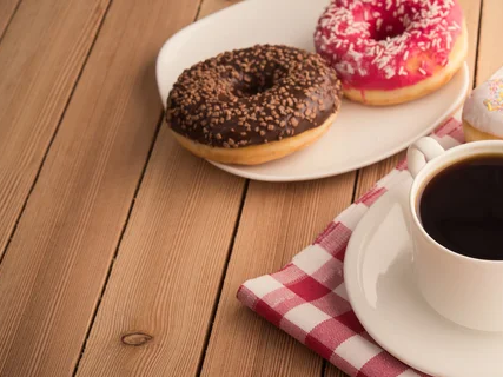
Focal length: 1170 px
From where this photo was taken, how far away is the white saucer at 497,351? 21 inches.
How far from the camera would you say the white coffee cup is? 21 inches.
What's the end-to-end length of the chocolate glazed donut at 253,104? Approximately 4 inches.
